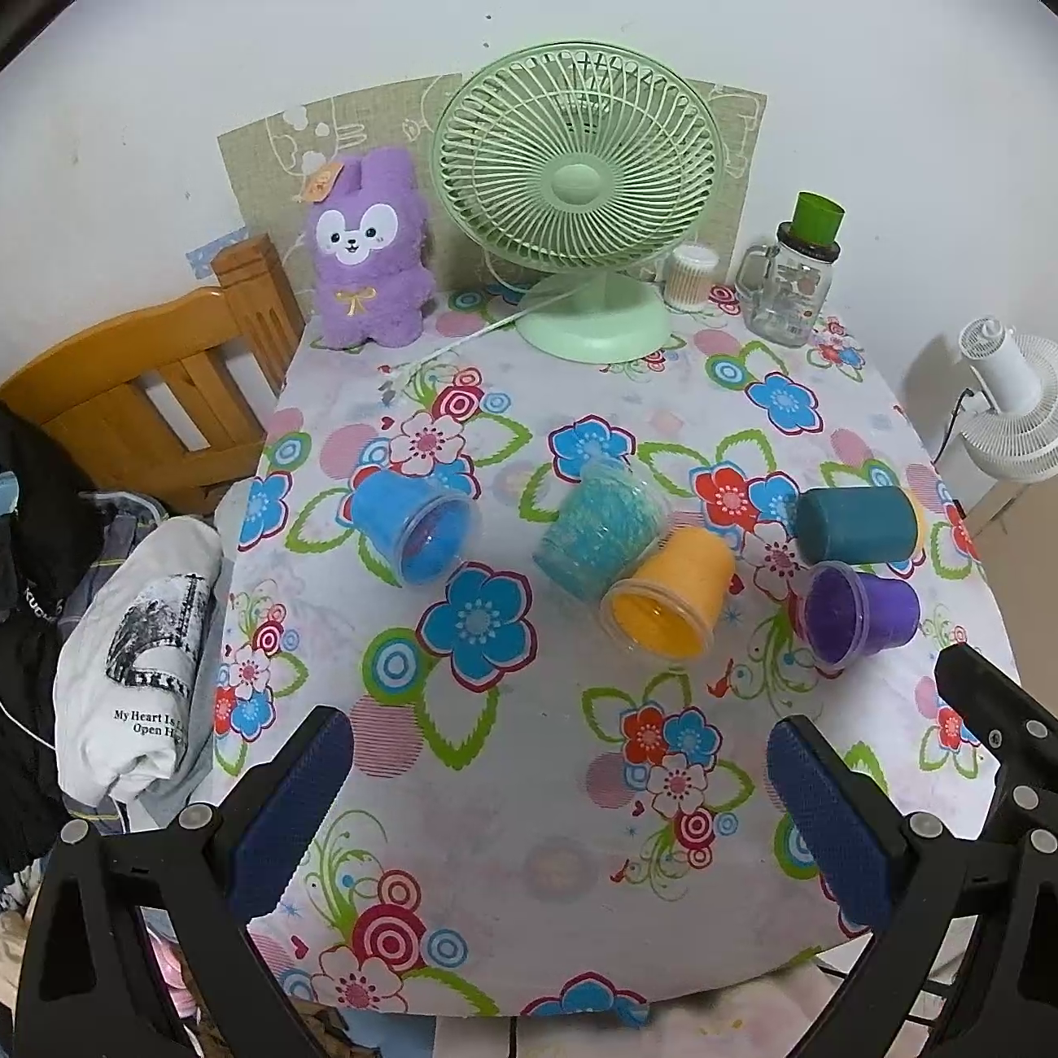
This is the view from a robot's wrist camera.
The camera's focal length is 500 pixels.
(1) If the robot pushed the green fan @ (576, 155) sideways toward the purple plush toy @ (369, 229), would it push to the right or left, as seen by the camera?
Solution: left
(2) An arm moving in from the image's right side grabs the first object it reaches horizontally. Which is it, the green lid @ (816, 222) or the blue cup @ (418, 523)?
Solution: the green lid
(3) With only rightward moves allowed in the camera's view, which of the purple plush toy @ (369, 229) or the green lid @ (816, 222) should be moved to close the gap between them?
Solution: the purple plush toy
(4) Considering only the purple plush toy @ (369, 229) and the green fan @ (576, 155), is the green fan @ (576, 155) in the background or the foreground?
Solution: the foreground
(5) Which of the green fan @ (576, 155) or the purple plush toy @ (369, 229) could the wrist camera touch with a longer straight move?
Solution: the purple plush toy
